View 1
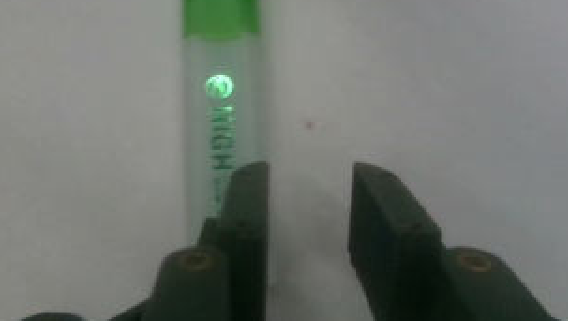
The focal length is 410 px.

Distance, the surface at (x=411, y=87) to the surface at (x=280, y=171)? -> Roughly 5cm
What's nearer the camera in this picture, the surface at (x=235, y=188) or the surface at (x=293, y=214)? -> The surface at (x=235, y=188)
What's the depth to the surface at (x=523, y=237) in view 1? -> Roughly 14cm
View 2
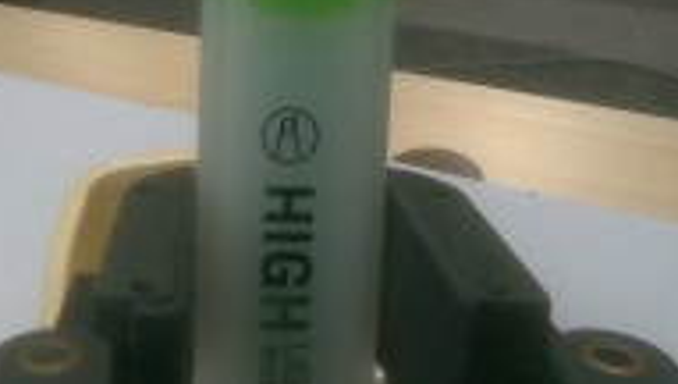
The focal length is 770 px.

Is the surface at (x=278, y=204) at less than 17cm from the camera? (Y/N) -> Y
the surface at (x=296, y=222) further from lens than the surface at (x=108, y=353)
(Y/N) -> Y
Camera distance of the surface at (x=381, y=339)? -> Roughly 10cm
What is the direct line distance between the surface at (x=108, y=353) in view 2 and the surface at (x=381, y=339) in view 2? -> Roughly 4cm
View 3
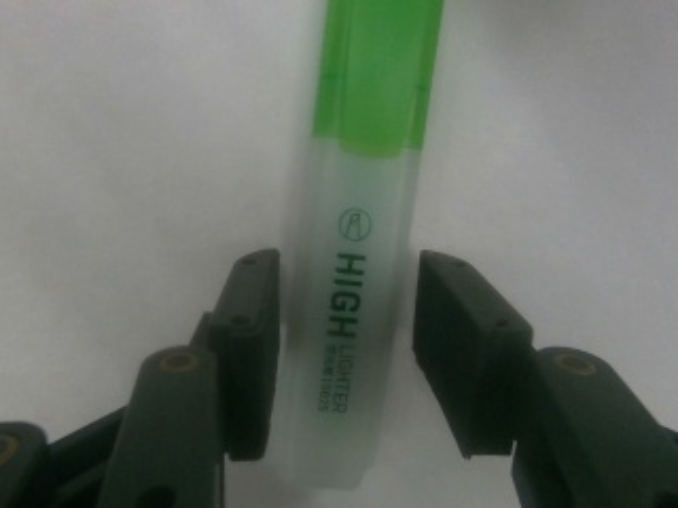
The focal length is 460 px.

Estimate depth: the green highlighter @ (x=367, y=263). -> Roughly 9cm
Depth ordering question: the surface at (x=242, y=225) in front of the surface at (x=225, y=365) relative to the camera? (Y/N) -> N
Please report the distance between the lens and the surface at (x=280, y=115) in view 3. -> Roughly 11cm
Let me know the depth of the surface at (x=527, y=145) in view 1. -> Roughly 14cm
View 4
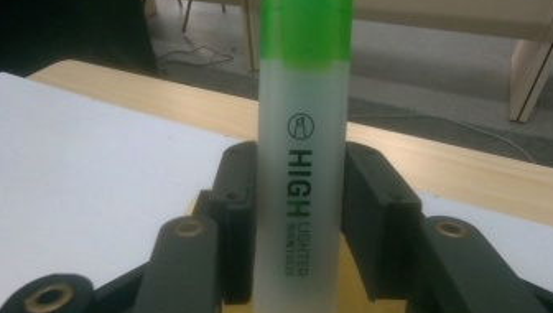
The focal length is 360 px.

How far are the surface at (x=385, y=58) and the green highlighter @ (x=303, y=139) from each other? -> Roughly 202cm
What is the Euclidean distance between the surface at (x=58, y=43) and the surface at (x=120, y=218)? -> Roughly 99cm
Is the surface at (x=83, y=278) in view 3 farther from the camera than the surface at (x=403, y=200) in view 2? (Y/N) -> Y
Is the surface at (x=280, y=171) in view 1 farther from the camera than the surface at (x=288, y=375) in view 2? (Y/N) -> Y
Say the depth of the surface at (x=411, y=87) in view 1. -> Roughly 14cm
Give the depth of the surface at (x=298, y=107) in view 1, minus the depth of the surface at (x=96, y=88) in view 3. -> 3cm
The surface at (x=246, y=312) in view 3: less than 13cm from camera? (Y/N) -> Y
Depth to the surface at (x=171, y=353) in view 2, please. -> Roughly 7cm
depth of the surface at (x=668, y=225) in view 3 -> Roughly 13cm
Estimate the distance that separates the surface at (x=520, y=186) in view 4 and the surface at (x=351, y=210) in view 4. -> Roughly 32cm
